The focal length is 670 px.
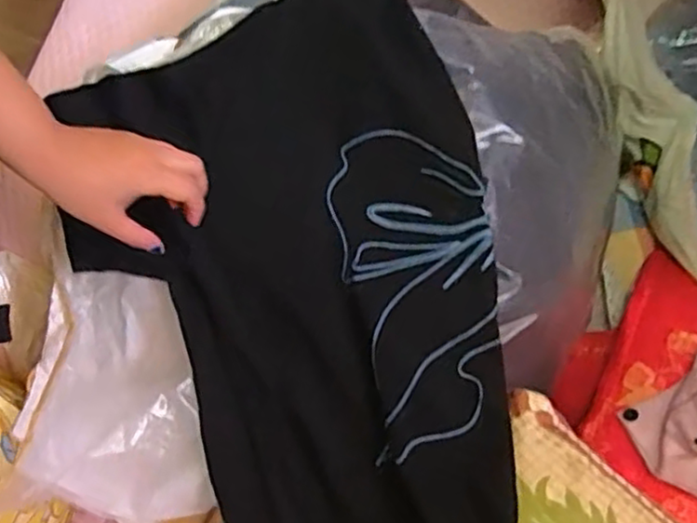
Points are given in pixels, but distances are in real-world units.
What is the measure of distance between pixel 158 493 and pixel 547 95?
0.484m

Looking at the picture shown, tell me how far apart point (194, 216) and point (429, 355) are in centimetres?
21.6

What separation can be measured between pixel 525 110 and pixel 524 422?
25.5 centimetres

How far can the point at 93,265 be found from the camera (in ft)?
1.923

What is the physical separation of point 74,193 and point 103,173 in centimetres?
2.5

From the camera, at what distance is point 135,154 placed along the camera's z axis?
49.8 centimetres

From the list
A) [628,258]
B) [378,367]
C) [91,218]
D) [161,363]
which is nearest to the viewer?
[91,218]

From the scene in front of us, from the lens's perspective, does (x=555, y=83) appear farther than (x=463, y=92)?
Yes

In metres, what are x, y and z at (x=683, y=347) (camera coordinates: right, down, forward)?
(0.300, 0.080, 0.632)

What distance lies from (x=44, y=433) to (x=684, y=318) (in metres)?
0.594

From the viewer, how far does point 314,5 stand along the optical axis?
571mm

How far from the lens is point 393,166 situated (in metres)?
0.563

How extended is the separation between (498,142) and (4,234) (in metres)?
0.547

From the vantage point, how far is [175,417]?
541 mm

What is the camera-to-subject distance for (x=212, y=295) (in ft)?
1.852

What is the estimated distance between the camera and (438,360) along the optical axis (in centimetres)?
54.1

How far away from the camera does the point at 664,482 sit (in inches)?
22.08

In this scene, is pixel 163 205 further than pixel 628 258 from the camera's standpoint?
No

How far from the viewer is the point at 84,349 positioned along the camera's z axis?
625mm

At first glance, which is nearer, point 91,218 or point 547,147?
point 91,218

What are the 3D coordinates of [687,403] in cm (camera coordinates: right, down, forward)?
(27.7, 11.9, 57.2)

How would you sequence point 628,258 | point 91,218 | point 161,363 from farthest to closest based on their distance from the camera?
point 628,258, point 161,363, point 91,218

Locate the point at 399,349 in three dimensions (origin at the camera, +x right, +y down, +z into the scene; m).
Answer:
(0.040, 0.072, 0.546)
